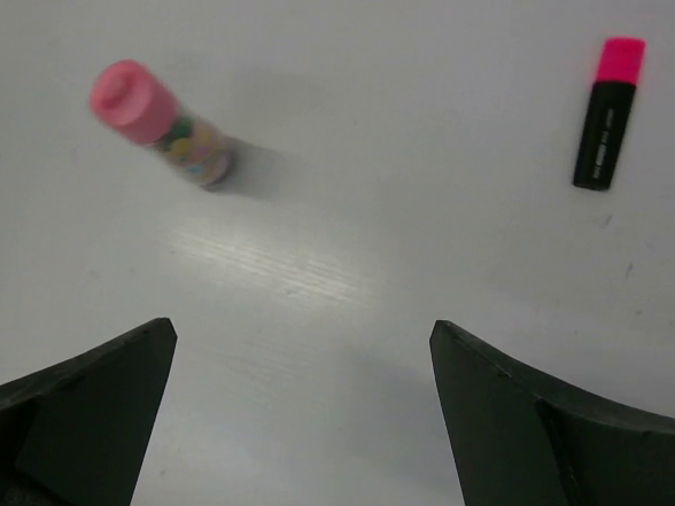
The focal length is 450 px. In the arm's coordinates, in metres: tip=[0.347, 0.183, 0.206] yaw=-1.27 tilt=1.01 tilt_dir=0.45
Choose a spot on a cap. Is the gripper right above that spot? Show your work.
Cap: at (127, 100)
Where the gripper would land: (371, 328)
Gap right in the image ≈ -0.121 m
Gap up in the image ≈ 0.129 m
Image right, in the arm's axes = (cos(yaw), sin(yaw)) = (cos(-1.27), sin(-1.27)) = (0.296, -0.955)
Image up, in the arm's axes = (-sin(yaw), cos(yaw)) = (0.955, 0.296)
Move = gap right × image right + gap up × image up = -0.121 × (0.296, -0.955) + 0.129 × (0.955, 0.296) = (0.087, 0.154) m
Target = tip + move = (0.347, 0.183) + (0.087, 0.154) = (0.434, 0.337) m
Distance to move = √(0.087² + 0.154²) = 0.177 m
Lined up (within 0.02 m)? 0.177 ≥ 0.02, so no
